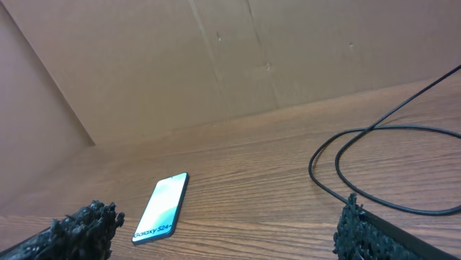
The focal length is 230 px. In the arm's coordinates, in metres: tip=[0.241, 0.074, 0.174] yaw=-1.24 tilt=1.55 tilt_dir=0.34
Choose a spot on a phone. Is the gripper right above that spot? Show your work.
Phone: at (159, 219)
Spot straight below the gripper: below the image
Error right in the image ≈ -0.196 m
Error up in the image ≈ 0.220 m
Image right, in the arm's axes = (cos(yaw), sin(yaw)) = (cos(-1.24), sin(-1.24)) = (0.325, -0.946)
Image up, in the arm's axes = (-sin(yaw), cos(yaw)) = (0.946, 0.325)
Move = error right × image right + error up × image up = -0.196 × (0.325, -0.946) + 0.220 × (0.946, 0.325) = (0.144, 0.257) m
Target = tip + move = (0.241, 0.074) + (0.144, 0.257) = (0.385, 0.331) m
Length of the move = √(0.144² + 0.257²) = 0.295 m
Lined up (within 0.02 m)? 0.295 ≥ 0.02, so no
